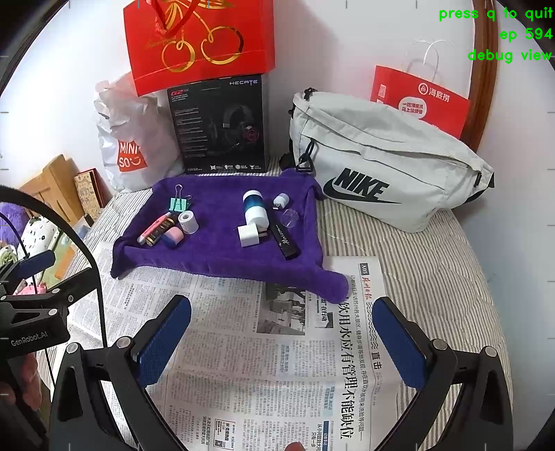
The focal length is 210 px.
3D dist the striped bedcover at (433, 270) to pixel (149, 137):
24 inches
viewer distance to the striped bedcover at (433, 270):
12 inches
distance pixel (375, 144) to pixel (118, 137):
20 inches
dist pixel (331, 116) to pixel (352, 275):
10 inches
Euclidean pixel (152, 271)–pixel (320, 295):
10 inches
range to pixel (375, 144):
13 inches
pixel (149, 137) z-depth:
14 inches
